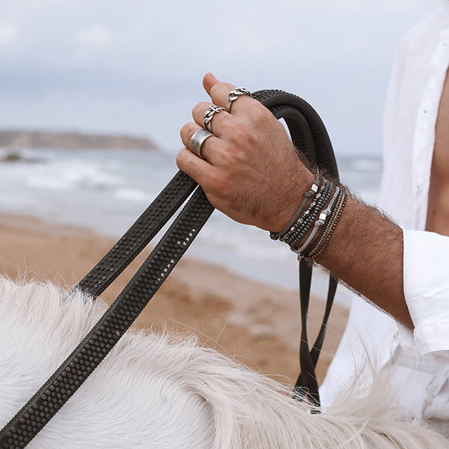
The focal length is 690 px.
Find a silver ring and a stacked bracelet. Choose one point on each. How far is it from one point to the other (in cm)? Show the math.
Silver ring: pixel (198, 141), depth: about 55.4 cm
Stacked bracelet: pixel (311, 220), depth: about 57.6 cm
Offset in the image plane: about 11.3 cm
Depth offset = 57.6 - 55.4 = 2.2 cm
Total distance = sqrt(offset in the image plane^2 + depth offset^2) = sqrt(11.3^2 + 2.2^2) = 11.5 cm
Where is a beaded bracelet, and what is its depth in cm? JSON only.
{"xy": [328, 227], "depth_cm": 58.1}
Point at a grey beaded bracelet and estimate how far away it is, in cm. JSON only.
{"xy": [317, 225], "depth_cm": 57.6}
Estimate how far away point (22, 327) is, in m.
0.504
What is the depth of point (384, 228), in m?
0.594
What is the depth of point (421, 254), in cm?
57.2
